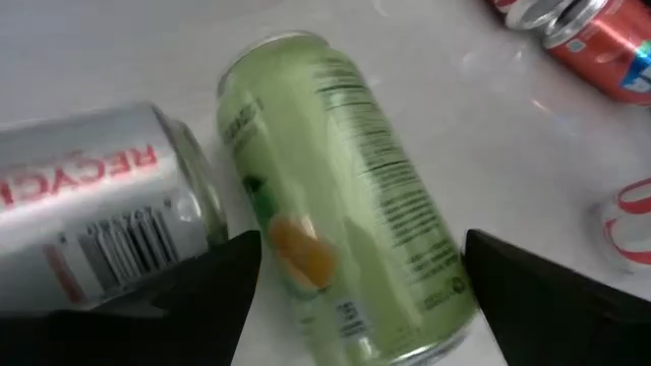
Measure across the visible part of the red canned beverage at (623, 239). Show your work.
True size ≈ 5.4 cm
Opposite edges: (623, 189), (623, 268)
Apparent size = 268 - 189 = 79 px
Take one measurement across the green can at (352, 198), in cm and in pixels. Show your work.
True size ≈ 5.3 cm
Opposite edges: (266, 234), (415, 172)
Apparent size = √((415 - 266)² + (234 - 172)²) = 161 px
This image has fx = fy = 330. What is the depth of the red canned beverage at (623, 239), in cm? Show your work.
Distance = focal length × true size / apparent size = 330 × 5.4 / 79 = 22.6 cm
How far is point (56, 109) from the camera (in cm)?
13.8
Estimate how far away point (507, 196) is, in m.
0.221
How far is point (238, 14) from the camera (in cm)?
19.8
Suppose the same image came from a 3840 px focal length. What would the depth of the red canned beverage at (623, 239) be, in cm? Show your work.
Distance = focal length × true size / apparent size = 3840 × 5.4 / 79 = 262.5 cm
